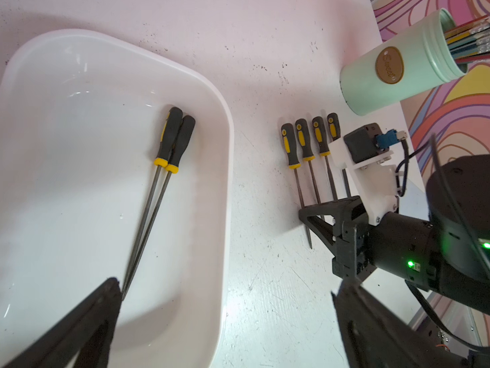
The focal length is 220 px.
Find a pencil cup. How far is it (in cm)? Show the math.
Location: (410, 65)
Endpoints: (390, 39), (413, 94)
Size in pixels = √((413 - 390)² + (94 - 39)²) = 60 px
Physical size ≈ 9.5 cm
Distance = focal length × physical size / size in pixels = 220 × 9.5 / 60 = 34.8 cm
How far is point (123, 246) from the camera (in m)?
0.209
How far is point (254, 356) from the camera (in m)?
0.257
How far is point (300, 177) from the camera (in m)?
0.344
